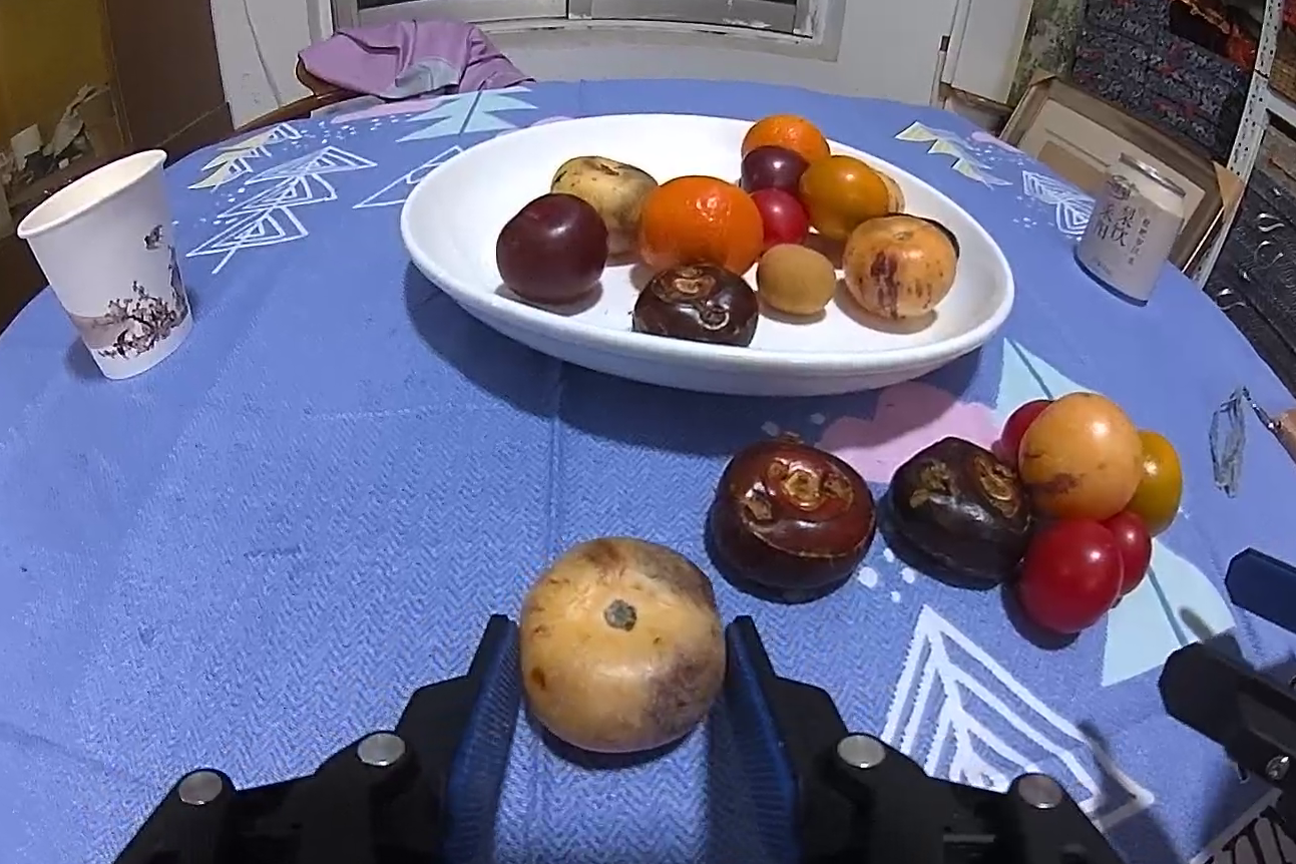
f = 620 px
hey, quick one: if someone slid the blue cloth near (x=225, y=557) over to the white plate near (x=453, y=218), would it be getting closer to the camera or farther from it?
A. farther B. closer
A
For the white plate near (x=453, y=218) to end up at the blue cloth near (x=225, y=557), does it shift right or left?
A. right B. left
B
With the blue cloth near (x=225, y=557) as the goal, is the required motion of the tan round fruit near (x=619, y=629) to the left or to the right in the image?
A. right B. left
B
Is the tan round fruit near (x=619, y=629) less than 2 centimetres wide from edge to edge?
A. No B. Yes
A
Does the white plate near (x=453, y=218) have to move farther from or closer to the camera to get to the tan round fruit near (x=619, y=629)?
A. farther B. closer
B
